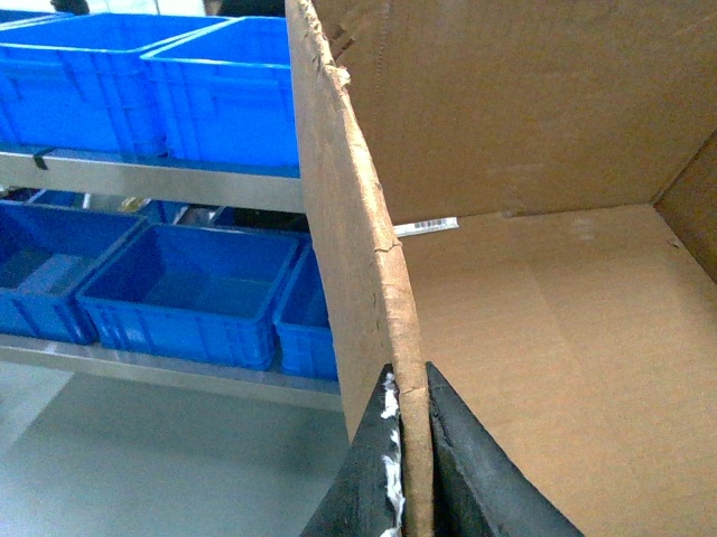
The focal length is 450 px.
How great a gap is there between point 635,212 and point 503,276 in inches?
5.87

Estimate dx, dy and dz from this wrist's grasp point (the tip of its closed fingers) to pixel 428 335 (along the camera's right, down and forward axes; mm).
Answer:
(31, 16, 205)

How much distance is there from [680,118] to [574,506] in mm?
269

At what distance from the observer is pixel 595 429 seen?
0.890 ft

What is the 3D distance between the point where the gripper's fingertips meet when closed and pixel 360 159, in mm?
51

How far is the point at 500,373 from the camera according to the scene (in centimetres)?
29.0

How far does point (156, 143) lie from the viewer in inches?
29.19

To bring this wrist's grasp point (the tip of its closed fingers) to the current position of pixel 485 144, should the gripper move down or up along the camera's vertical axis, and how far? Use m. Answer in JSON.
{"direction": "up", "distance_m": 0.112}

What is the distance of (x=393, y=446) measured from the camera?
7.0 centimetres

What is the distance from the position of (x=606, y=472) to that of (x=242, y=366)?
0.843 m

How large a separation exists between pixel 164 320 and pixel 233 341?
15.0 centimetres

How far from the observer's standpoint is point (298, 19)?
186 millimetres

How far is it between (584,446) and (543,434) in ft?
0.078

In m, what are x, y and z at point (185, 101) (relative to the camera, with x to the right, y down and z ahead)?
(-0.278, -0.267, 0.680)

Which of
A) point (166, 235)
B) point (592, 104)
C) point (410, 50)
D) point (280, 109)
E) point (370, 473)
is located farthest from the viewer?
point (166, 235)

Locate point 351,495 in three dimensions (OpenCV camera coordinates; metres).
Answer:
(-0.003, 0.030, 0.063)

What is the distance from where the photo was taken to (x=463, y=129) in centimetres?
28.9

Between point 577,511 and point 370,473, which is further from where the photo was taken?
point 577,511

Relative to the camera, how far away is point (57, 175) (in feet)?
2.405

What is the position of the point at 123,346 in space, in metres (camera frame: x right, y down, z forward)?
(-0.556, 0.157, 1.019)

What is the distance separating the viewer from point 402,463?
7.6 centimetres

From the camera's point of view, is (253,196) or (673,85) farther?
(253,196)

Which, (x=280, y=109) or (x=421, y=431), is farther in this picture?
(x=280, y=109)

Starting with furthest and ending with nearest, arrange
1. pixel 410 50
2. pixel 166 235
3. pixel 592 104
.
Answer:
pixel 166 235 > pixel 592 104 > pixel 410 50

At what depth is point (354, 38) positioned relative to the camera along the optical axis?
0.744 ft

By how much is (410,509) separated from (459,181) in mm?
283

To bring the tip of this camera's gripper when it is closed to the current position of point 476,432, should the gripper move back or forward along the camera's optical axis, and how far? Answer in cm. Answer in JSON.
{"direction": "back", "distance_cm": 2.7}
